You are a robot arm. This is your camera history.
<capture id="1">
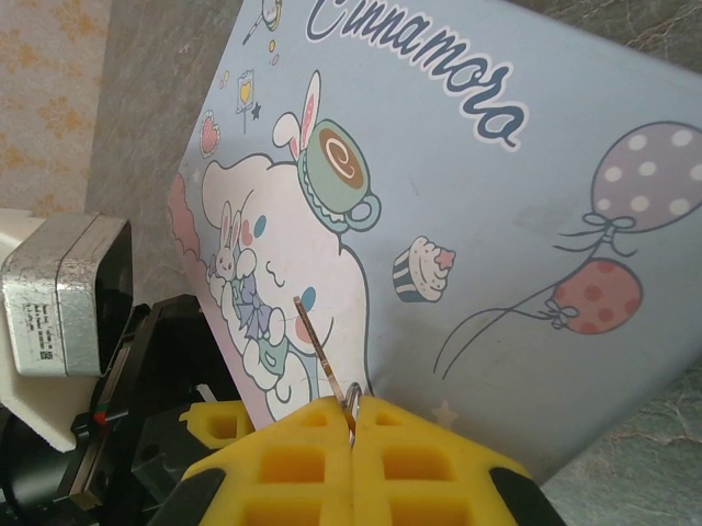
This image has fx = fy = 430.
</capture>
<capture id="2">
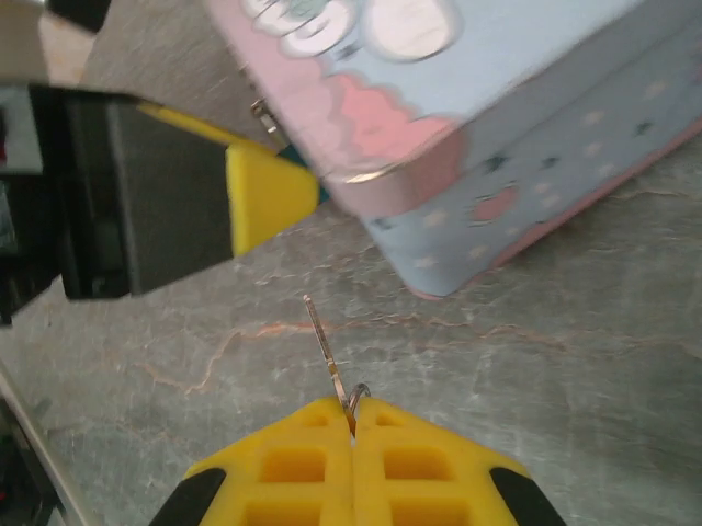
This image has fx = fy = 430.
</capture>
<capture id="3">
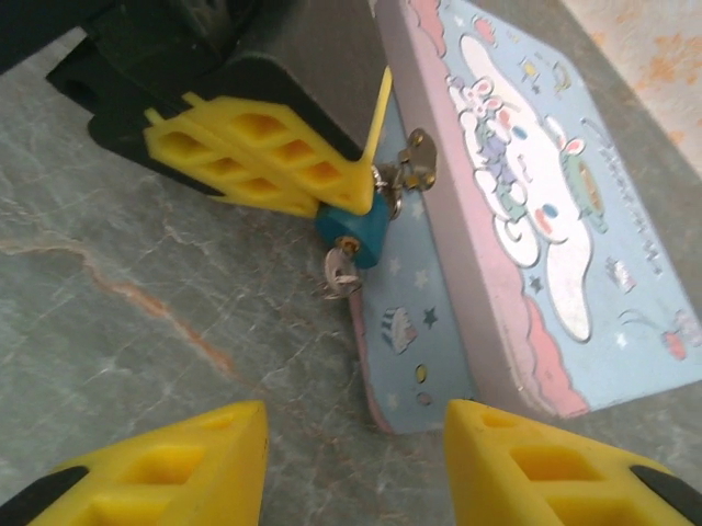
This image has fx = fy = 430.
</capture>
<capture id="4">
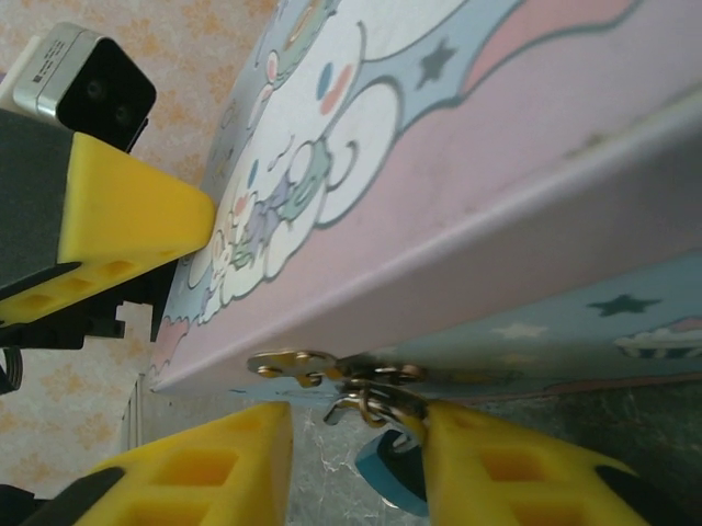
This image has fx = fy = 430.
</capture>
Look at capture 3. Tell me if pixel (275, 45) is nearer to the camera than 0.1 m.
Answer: Yes
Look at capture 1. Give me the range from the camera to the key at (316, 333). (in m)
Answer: Approx. 0.115 m
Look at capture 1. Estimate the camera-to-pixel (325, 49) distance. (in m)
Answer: Approx. 0.122 m
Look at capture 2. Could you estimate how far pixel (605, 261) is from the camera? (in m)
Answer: Approx. 0.152 m
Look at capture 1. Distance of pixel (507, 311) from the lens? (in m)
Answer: Approx. 0.078 m
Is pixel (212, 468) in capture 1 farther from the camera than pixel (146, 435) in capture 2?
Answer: No
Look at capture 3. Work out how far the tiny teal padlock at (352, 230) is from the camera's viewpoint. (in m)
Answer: Approx. 0.125 m
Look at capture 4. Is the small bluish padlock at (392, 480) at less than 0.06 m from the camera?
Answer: No
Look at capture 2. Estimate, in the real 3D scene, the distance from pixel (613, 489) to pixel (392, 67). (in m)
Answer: Approx. 0.143 m
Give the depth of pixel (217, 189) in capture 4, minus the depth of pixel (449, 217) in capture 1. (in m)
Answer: 0.046 m
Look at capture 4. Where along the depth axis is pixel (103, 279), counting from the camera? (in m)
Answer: Approx. 0.118 m
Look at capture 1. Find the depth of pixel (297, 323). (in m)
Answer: Approx. 0.121 m
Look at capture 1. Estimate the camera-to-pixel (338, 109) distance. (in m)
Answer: Approx. 0.115 m
